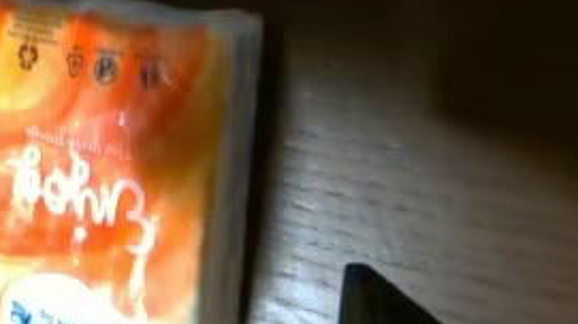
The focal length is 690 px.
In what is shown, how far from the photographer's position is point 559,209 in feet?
0.42

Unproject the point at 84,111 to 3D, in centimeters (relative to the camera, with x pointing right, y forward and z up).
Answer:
(-3.4, 11.2, 0.8)

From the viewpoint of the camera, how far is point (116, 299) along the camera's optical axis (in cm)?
12.0

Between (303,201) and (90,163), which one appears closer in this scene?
(90,163)

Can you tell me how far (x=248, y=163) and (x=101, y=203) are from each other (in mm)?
32

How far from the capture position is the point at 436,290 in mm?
139

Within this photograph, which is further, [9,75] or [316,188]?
[316,188]

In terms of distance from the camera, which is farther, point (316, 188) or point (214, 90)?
point (316, 188)

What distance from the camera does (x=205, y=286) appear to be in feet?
0.39

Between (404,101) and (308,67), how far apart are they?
18mm

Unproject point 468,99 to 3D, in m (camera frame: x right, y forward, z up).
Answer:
(0.030, 0.127, 0.011)

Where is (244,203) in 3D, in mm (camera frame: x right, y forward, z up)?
(-9, 136, -8)

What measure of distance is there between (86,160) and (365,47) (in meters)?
0.05

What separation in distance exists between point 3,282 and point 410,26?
0.09 meters

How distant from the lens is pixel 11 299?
12.6 centimetres

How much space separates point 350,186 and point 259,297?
0.03 meters

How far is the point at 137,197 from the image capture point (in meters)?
0.11

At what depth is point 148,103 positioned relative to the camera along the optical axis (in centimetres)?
10.9

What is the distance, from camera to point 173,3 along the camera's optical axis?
0.14 metres

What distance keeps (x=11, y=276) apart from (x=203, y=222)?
1.61 inches

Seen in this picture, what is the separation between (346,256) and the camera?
5.55 inches
